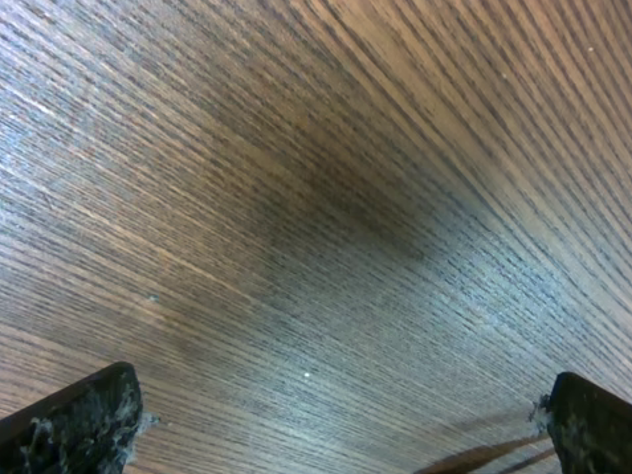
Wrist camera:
**Question:** The spot at (98, 250) is how far from the camera? Use inches. Answer in a sentence.
**Answer:** The depth is 3.9 in.

**Question:** Estimate, in the real 3D scene, the distance from the spot at (575, 101) to the spot at (225, 225). Use inches. Tell me briefly.
**Answer:** Roughly 3.4 in in a straight line.

**Question:** The spot at (529, 359) from the spot at (481, 129), distance? Use inches. Tell me briefly.
**Answer:** Best guess: 3.3 in.

**Question:** Let me know the depth of the spot at (225, 225). Use inches. Tell me briefly.
**Answer:** 3.9 in or so.

**Question:** Estimate the camera's range to the spot at (334, 358). Use inches. Answer in a sentence.
**Answer:** Its depth is about 4.9 in.

**Question:** Are the camera and the spot at (575, 101) separated by more than 6 in? Answer yes or no.
**Answer:** No.

**Question:** the spot at (102, 88) further than 6.4 in from cam
Answer yes or no.
**Answer:** No.

